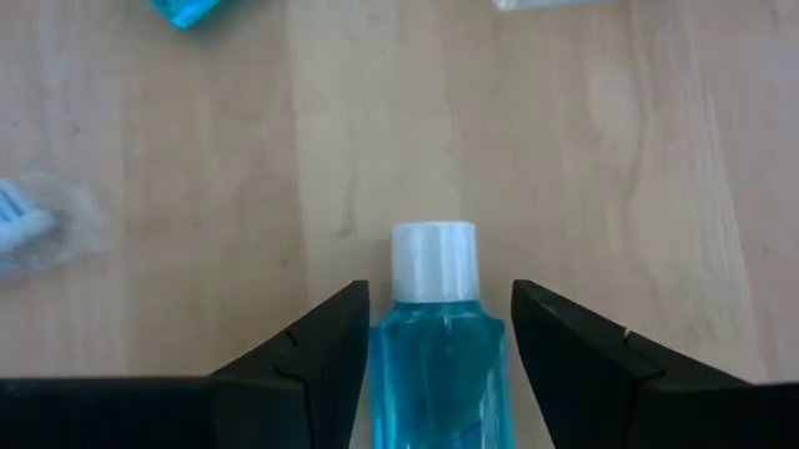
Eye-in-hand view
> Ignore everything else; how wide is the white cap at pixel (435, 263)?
2.1 cm
